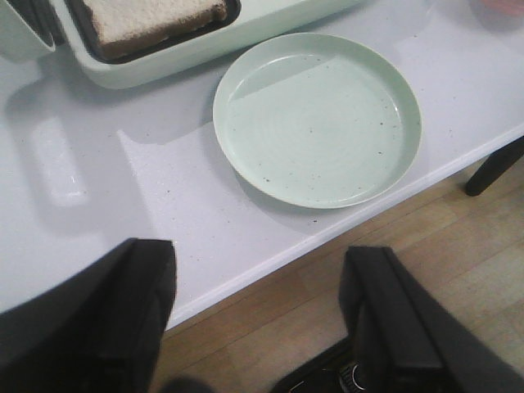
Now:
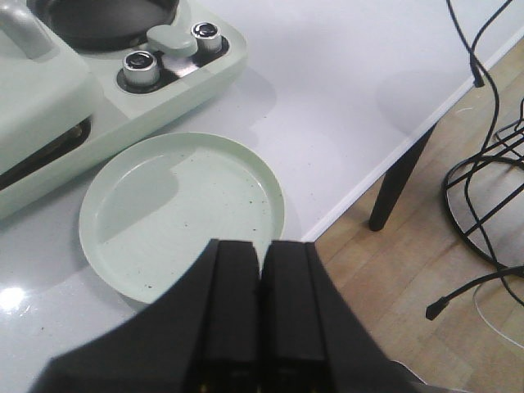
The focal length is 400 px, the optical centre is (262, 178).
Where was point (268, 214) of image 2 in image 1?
[398, 141]
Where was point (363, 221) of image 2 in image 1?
[460, 182]
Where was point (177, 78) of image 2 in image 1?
out of view
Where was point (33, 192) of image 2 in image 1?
[179, 64]
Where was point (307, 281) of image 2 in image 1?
on the gripper
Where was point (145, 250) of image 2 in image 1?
[268, 146]
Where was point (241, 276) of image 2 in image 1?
on the gripper
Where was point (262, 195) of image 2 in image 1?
[395, 119]
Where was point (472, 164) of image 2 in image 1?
out of view
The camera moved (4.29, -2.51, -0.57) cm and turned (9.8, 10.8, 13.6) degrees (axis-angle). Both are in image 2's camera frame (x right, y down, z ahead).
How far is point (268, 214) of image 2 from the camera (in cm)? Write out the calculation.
Same point in image 1: (398, 141)
Lens distortion: small
Corrected for the turn = (398, 141) rotated by (-9.8, -10.8, -13.6) degrees = (314, 188)
Parallax in x = 314 - 268 = 46 px
Pixels from centre = 314 - 262 = 52 px
Depth = (focal length · move right - pixels from centre · move ahead) / parallax = (400 · 4.29 - 52 · (-0.57)) / 46 = (1716 - (-29.64)) / 46 = 1745.64 / 46 = 37.9 cm
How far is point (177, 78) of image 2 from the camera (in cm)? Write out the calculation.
Same point in image 1: out of view, so can't triangulate
Depth ≈ 41.6 cm
